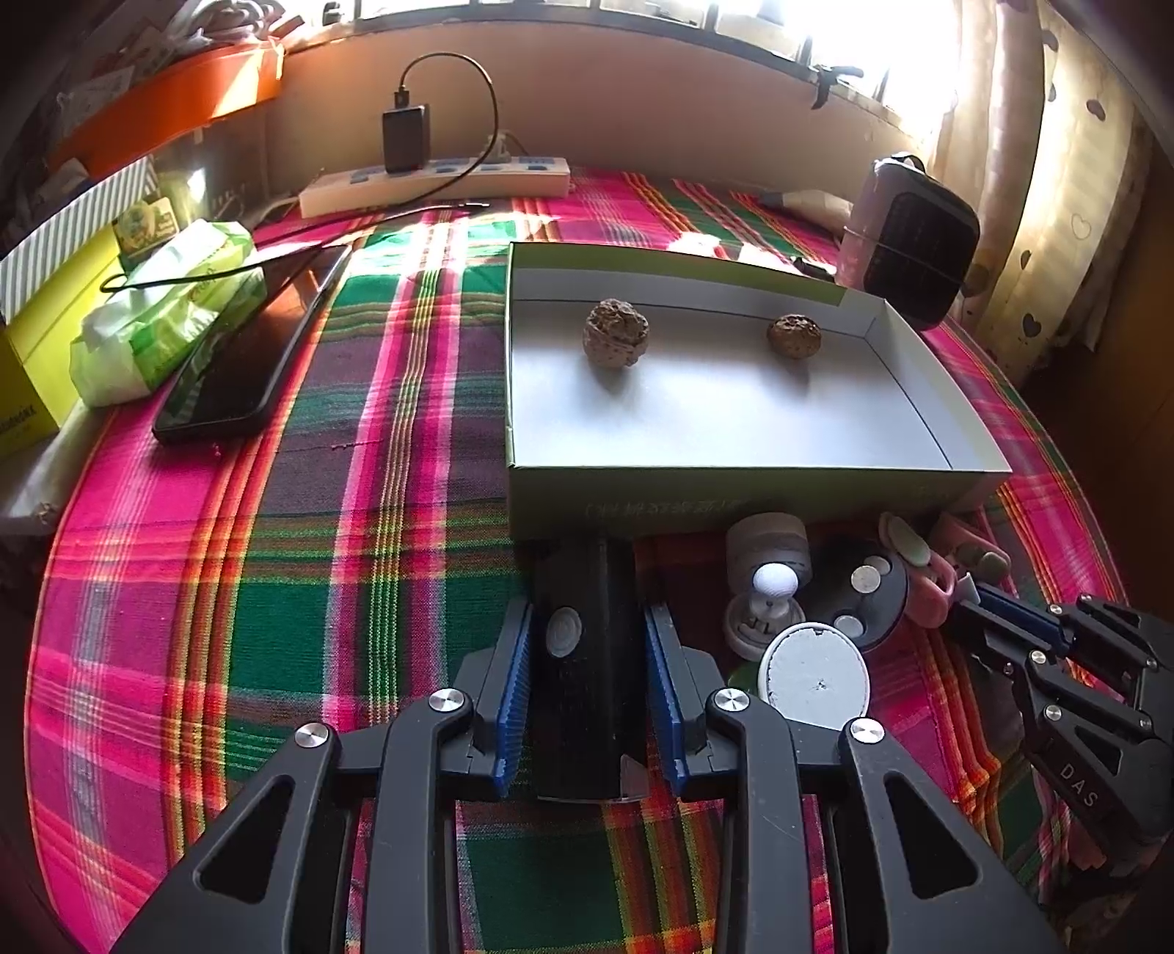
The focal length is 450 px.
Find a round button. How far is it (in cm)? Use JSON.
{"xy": [564, 627], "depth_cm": 10.8}
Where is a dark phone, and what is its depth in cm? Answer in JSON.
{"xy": [226, 389], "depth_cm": 15.8}
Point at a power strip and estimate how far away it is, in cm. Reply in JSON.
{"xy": [527, 177], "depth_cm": 32.1}
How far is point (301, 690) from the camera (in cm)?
10.5
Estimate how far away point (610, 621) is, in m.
0.102
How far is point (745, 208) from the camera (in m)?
0.420
